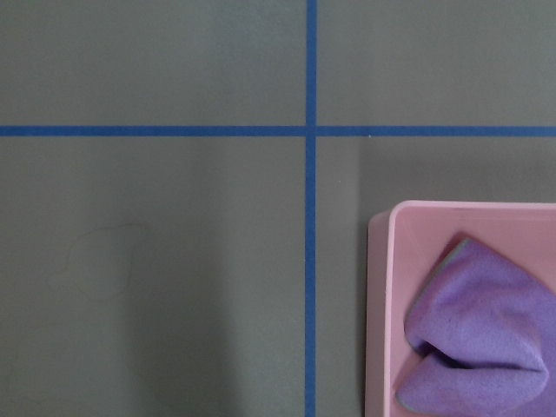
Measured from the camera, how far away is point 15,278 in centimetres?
37.8

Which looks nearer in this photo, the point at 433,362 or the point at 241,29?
the point at 433,362

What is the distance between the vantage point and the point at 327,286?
0.383 meters

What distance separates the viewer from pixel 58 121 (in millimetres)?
381

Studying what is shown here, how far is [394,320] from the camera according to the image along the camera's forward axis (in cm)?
38.0

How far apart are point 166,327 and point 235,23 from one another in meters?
0.297

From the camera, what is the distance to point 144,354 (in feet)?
1.243

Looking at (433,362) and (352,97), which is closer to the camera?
(433,362)

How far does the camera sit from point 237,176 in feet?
1.256

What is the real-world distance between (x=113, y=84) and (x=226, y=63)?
109 mm

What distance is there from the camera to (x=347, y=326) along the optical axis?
38.3 cm

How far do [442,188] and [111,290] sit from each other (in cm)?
33.0

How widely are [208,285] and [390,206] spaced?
7.43 inches

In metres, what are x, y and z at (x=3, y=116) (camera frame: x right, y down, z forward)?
(-0.261, -0.086, 0.380)

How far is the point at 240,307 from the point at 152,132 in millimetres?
186

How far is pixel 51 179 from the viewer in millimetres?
380

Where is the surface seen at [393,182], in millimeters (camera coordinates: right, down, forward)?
(109, -24, 386)

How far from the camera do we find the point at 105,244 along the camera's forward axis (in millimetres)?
380

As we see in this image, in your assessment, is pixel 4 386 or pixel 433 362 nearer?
pixel 433 362

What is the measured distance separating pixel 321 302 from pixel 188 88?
0.788 feet

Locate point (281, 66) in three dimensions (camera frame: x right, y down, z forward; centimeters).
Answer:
(0.3, -13.5, 38.5)
